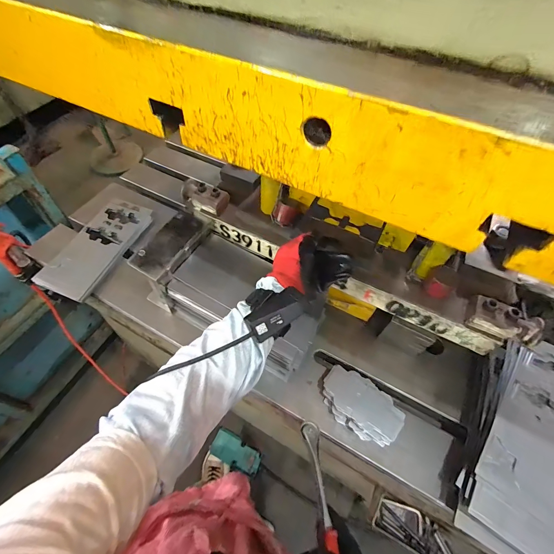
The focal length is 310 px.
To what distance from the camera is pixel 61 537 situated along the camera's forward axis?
18.6 cm

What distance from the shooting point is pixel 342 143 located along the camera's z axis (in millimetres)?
227

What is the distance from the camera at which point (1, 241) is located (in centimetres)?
65.8

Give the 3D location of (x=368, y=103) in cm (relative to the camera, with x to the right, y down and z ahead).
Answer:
(5.7, -10.9, 19.8)

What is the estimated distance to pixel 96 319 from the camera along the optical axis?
1.437 meters

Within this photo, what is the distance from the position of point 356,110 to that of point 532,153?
10.1 centimetres

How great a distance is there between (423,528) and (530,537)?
32.0 cm

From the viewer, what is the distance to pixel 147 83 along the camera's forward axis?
267 millimetres

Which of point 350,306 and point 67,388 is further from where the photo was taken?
point 67,388

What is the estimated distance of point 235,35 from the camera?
251mm

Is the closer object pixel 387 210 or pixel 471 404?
pixel 387 210

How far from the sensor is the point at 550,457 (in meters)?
0.460

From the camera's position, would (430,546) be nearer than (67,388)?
Yes

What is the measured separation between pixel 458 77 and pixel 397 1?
0.213 feet

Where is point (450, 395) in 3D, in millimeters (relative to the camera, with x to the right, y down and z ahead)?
(306, 210, 564)

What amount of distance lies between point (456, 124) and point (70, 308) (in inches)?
59.26

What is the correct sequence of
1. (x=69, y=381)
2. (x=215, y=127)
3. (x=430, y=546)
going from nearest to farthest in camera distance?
(x=215, y=127), (x=430, y=546), (x=69, y=381)

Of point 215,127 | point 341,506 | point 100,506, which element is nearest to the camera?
point 100,506

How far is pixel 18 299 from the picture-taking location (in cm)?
101.3

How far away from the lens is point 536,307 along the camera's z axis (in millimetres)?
650

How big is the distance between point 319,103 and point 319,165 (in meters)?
0.047

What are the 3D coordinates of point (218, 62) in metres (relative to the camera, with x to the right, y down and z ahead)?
(-0.043, -0.157, 0.223)

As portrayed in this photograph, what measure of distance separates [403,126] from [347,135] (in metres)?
0.037
